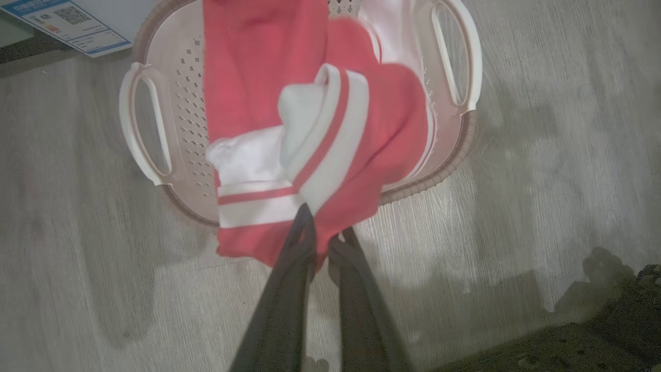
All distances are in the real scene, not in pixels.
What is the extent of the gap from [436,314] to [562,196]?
0.267 m

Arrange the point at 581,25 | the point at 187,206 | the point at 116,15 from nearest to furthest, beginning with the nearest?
the point at 187,206 < the point at 116,15 < the point at 581,25

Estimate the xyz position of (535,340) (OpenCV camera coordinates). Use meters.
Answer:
(0.321, 0.226, 0.380)

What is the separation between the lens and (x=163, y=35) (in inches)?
10.42

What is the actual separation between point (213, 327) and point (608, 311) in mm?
631

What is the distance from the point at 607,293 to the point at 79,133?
92.0 centimetres

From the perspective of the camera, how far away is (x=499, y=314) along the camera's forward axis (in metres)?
0.384

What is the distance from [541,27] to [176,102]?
1.799ft

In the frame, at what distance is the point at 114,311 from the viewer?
0.426 metres

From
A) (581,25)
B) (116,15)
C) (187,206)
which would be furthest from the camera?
(581,25)

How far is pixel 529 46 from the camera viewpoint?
1.248 ft

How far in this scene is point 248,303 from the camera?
1.325 feet

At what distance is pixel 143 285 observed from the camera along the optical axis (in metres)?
0.421

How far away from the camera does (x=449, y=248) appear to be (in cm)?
38.7

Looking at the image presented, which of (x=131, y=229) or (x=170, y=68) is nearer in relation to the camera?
(x=170, y=68)

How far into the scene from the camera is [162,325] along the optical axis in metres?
0.418

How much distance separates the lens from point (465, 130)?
0.689 feet

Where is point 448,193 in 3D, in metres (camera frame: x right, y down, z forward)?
(0.181, -0.004, 0.387)

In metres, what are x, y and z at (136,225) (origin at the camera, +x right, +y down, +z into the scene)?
(-0.330, 0.049, 0.421)

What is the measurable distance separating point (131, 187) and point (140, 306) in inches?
8.04

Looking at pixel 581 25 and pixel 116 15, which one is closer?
pixel 116 15

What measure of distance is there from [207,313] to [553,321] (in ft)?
1.811
